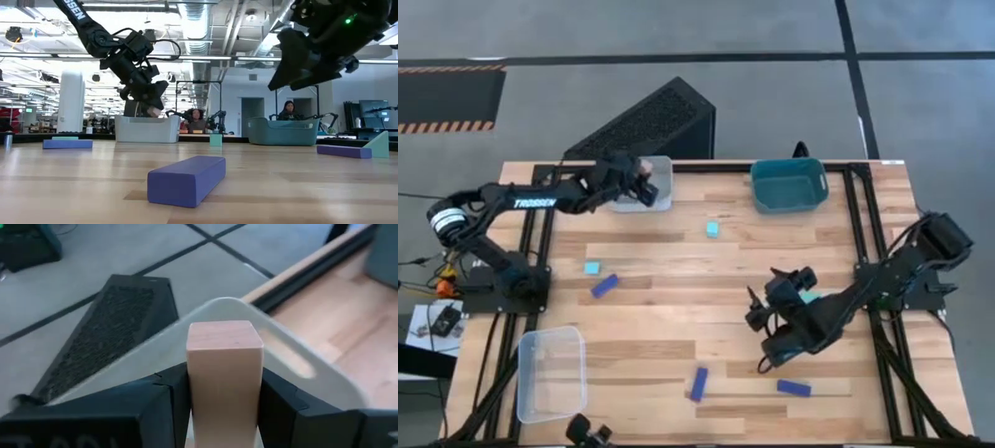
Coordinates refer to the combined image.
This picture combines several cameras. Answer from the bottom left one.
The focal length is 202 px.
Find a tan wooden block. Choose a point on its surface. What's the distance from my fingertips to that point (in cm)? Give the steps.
Where the fingertips would meet: pixel (219, 373), depth ~ 11.0 cm
Tan wooden block: pixel (224, 376), depth ~ 8.3 cm
Forward = object depth - fingertip depth = 8.3 - 11.0 = -2.7 cm
Right of the fingertips ~ -0.1 cm
Down from the fingertips ~ -0.3 cm
Total distance = sqrt(forward**2 + right**2 + down**2) = sqrt((-2.7)**2 + (-0.1)**2 + (-0.3)**2) = 2.7 cm
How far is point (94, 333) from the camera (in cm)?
57.6
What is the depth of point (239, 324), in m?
0.100
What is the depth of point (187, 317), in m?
0.173
